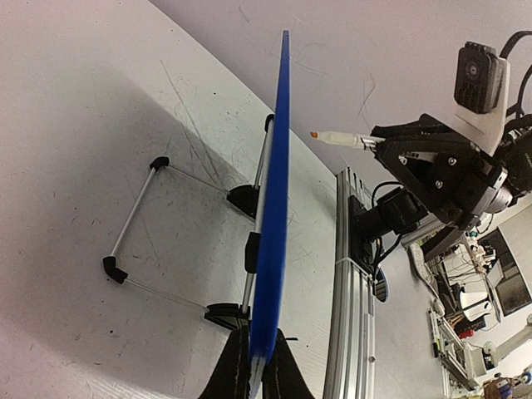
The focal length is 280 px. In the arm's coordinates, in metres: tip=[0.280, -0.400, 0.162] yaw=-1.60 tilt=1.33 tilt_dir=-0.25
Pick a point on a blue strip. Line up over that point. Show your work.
Blue strip: at (272, 251)
Where the gripper would land: (126, 368)
Gap right in the image: about -0.029 m (measured parallel to the ground, though from here the point appears right of the landing spot)
Gap up in the image: about 0.007 m
Image right, in the arm's axes = (cos(yaw), sin(yaw)) = (cos(-1.60), sin(-1.60)) = (-0.029, -1.000)
Image up, in the arm's axes = (-sin(yaw), cos(yaw)) = (1.000, -0.029)
Move = gap right * image right + gap up * image up = -0.029 * (-0.029, -1.000) + 0.007 * (1.000, -0.029) = (0.008, 0.029) m
New position = tip + move = (0.280, -0.400) + (0.008, 0.029) = (0.288, -0.371) m
Distance to move = sqrt(0.008^2 + 0.029^2) = 0.030 m
Lined up before moving (within 0.02 m)? 0.030 >= 0.02, so no
